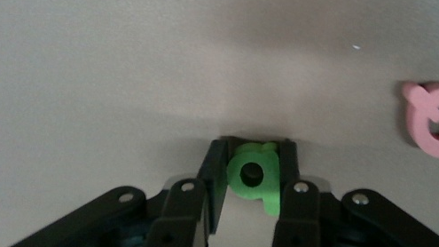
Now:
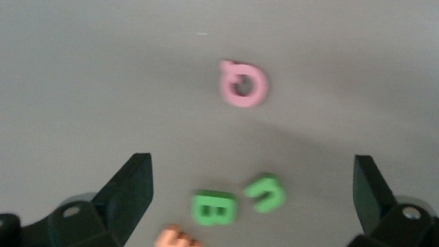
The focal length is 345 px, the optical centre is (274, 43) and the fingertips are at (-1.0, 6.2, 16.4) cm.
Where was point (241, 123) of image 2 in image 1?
out of view
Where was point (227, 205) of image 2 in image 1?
out of view
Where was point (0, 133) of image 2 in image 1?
out of view
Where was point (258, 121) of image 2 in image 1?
out of view
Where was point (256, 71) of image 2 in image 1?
out of view
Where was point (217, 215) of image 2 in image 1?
out of view
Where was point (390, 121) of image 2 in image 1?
out of view
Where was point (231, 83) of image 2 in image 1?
[429, 124]
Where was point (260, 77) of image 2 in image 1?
out of view
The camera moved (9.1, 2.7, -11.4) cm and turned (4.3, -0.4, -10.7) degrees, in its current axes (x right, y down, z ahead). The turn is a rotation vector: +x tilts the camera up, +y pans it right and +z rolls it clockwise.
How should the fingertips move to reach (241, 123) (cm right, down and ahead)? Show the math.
Same point in image 1: out of view, so can't triangulate
Depth by eye ~ 26.7 cm
Right of the camera = (x - centre x) * depth / focal length = (241 - 274) * 26.7 / 345 = -2.6 cm
Down from the camera = (y - centre y) * depth / focal length = (123 - 43) * 26.7 / 345 = 6.2 cm
From the fingertips = (right, down, depth) - fingertips = (-2.6, 6.2, 26.7) - (-1.0, 6.2, 16.4) = (-1.6, 0.0, 10.3) cm
Between the fingers? no
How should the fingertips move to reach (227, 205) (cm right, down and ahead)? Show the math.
Same point in image 1: out of view, so can't triangulate
Depth by eye ~ 26.7 cm
Right of the camera = (x - centre x) * depth / focal length = (227 - 274) * 26.7 / 345 = -3.6 cm
Down from the camera = (y - centre y) * depth / focal length = (205 - 43) * 26.7 / 345 = 12.5 cm
From the fingertips = (right, down, depth) - fingertips = (-3.6, 12.5, 26.7) - (-1.0, 6.2, 16.4) = (-2.6, 6.3, 10.3) cm
Between the fingers? no
